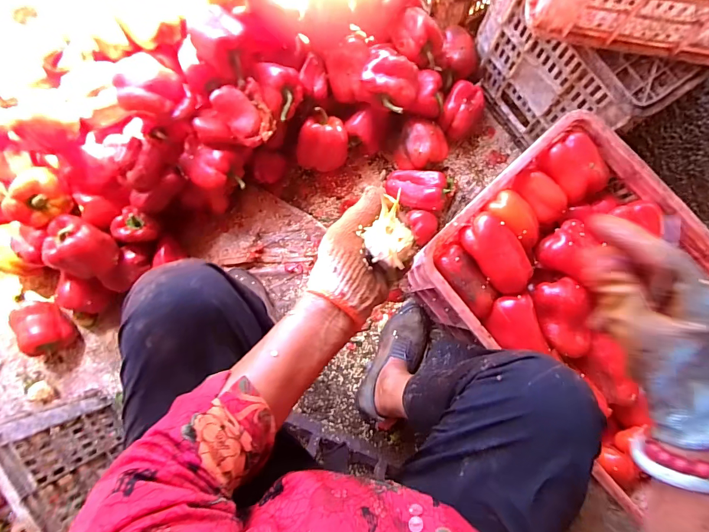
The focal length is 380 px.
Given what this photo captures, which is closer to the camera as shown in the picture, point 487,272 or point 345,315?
point 345,315

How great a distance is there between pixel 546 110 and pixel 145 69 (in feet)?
2.438

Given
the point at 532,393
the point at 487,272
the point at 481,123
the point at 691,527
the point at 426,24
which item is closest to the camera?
the point at 691,527

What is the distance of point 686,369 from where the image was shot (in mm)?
265

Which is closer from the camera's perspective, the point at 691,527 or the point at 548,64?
the point at 691,527

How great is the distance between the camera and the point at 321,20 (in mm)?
747

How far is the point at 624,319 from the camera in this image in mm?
290

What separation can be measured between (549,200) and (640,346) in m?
0.341

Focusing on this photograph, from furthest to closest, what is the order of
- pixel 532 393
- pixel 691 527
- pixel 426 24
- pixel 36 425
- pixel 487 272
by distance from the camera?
pixel 426 24 → pixel 36 425 → pixel 487 272 → pixel 532 393 → pixel 691 527

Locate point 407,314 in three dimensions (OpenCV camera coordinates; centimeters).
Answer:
(11.0, 10.1, 78.2)

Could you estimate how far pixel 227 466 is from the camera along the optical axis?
0.311m

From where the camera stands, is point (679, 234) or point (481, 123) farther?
point (481, 123)

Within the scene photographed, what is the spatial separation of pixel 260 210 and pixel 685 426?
0.769 m

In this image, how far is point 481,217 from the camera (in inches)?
21.19

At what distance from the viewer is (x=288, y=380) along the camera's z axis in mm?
342

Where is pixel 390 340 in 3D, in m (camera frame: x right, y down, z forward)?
(0.074, 0.149, 0.762)

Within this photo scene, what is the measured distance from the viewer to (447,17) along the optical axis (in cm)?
83.1

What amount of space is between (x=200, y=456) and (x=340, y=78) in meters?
0.706

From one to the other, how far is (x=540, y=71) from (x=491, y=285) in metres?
0.422

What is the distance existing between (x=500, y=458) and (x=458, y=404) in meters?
0.074

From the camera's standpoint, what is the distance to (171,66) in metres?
0.686

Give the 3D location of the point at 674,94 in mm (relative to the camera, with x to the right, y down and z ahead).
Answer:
(490, -262, 573)

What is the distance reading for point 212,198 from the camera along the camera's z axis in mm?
818
